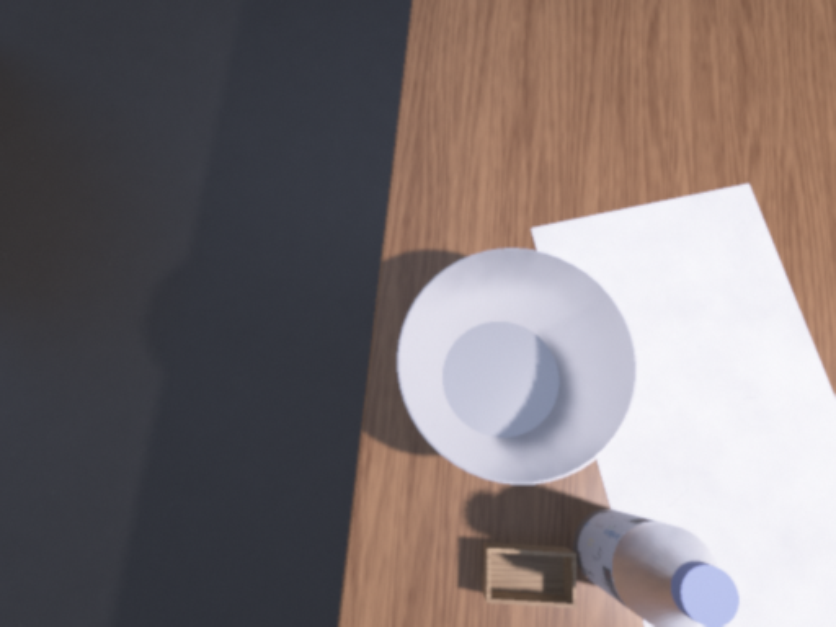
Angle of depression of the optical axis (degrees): 75
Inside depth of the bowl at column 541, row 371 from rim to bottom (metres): 0.089
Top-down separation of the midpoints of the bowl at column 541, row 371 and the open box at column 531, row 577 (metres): 0.154
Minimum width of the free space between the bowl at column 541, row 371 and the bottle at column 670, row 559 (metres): 0.046
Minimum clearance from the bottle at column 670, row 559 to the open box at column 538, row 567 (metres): 0.006
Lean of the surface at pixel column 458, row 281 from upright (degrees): 19
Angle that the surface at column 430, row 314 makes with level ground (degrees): 70
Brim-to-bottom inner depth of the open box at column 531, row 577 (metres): 0.029
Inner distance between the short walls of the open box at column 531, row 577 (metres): 0.061
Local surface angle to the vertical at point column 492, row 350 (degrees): 90
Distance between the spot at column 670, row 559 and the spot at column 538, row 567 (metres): 0.148
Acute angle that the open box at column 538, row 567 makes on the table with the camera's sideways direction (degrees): 3
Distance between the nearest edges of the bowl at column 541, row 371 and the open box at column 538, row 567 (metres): 0.065
